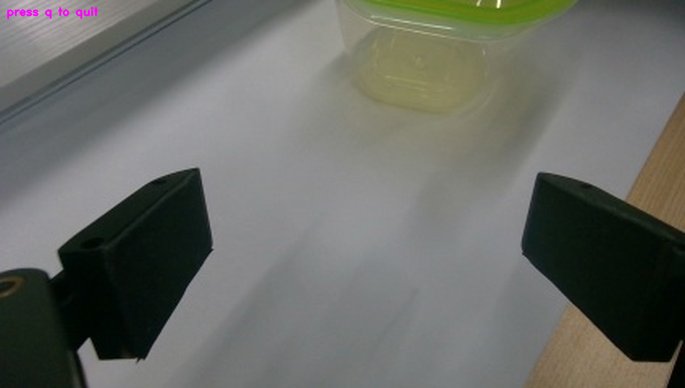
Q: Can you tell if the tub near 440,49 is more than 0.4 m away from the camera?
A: No
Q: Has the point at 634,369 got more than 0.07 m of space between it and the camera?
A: Yes
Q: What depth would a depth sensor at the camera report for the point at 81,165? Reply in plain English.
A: Estimated at 0.155 m.
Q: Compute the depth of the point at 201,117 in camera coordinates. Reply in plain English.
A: 0.170 m.
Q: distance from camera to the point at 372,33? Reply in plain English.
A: The depth is 0.201 m.
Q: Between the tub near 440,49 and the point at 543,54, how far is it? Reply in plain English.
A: Close to 0.059 m.
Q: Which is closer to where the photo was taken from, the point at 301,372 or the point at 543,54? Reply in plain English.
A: The point at 301,372, by the look of it.
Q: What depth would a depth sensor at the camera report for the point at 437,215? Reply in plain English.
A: Somewhere near 0.146 m.
